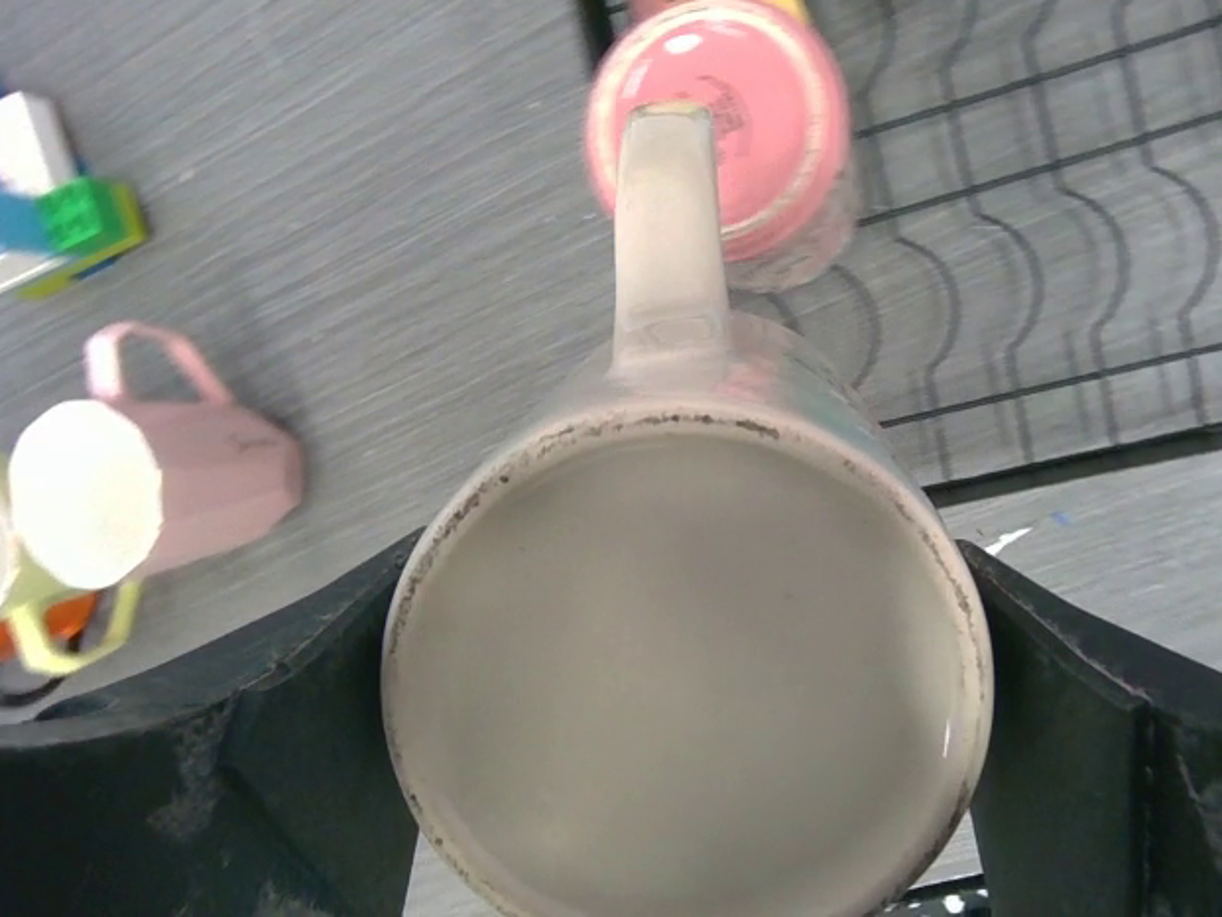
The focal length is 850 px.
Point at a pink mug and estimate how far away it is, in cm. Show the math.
Position in the image: (150, 483)
Edges: (51, 574), (225, 386)
Size in pixels = sqrt((225 - 51)^2 + (574 - 386)^2) = 256 px
Actual size: about 11.7 cm
Distance = focal length * actual size / size in pixels = 850 * 11.7 / 256 = 38.8 cm
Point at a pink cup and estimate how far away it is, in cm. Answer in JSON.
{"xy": [723, 52], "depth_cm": 26.7}
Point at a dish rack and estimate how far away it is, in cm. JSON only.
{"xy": [1134, 286], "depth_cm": 37.3}
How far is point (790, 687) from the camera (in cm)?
10.1
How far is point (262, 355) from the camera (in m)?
0.478
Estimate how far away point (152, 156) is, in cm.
48.3
